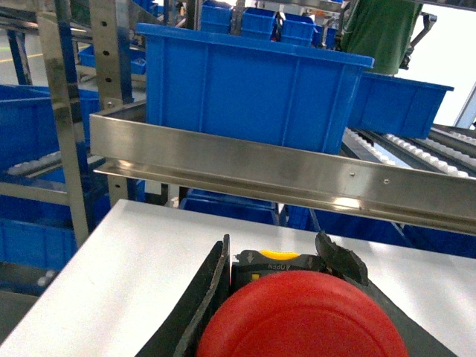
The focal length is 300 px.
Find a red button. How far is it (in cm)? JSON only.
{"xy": [301, 316], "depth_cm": 6.0}
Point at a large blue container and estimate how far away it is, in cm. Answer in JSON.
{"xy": [253, 89], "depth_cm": 46.1}
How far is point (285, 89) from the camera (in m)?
0.46
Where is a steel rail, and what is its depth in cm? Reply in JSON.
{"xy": [245, 167], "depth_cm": 49.6}
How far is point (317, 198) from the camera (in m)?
0.52
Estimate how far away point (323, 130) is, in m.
0.48
